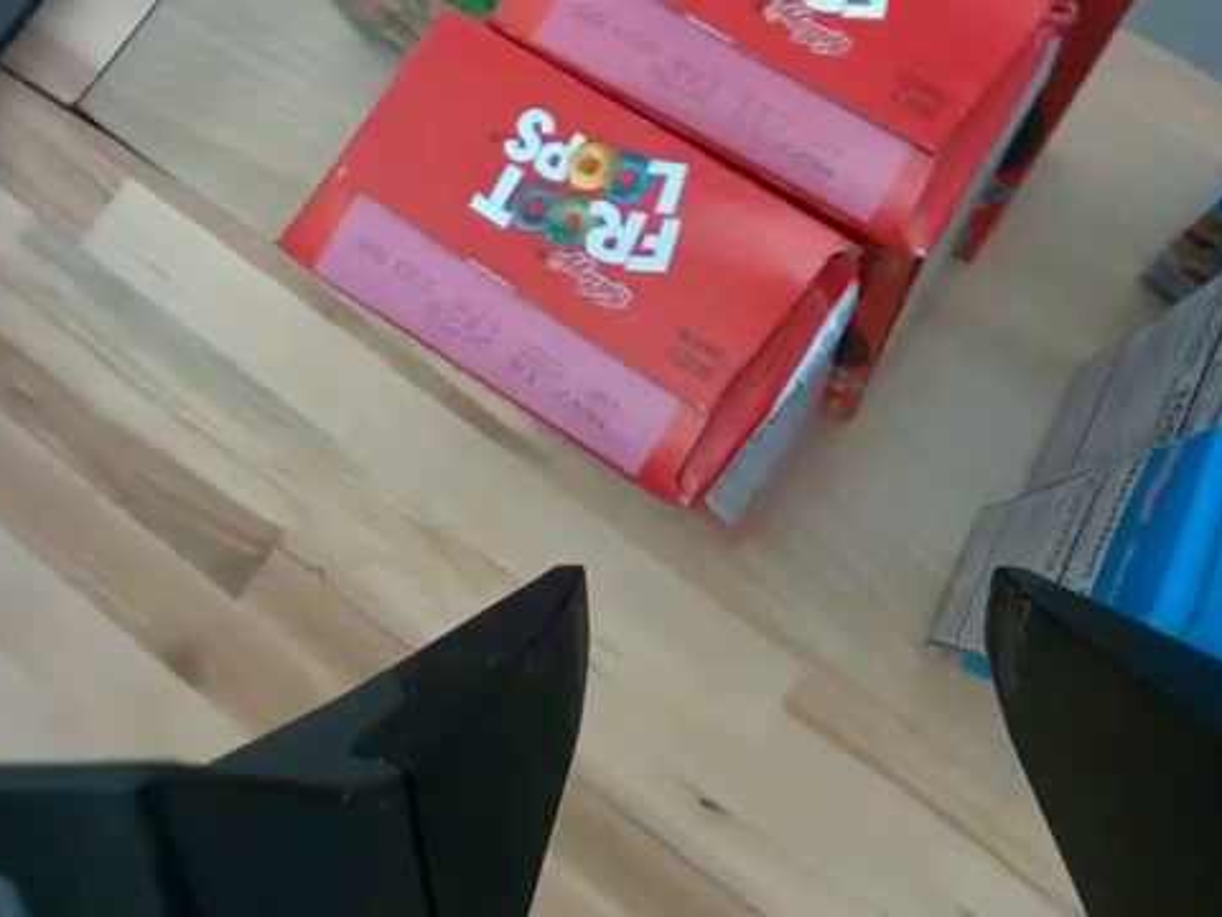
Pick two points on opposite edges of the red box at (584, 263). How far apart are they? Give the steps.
True size: about 4.0 cm
Opposite edges: (502, 391), (668, 134)
Apparent size = sqrt((668 - 502)^2 + (391 - 134)^2) = 306 px
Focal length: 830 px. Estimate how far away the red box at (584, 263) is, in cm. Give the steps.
Depth = focal length * true size / apparent size = 830 * 4.0 / 306 = 10.8 cm
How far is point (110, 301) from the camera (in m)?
0.410
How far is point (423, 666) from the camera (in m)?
0.075
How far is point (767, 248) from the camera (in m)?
0.104
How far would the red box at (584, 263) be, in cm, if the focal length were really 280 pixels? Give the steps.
Depth = focal length * true size / apparent size = 280 * 4.0 / 306 = 3.7 cm
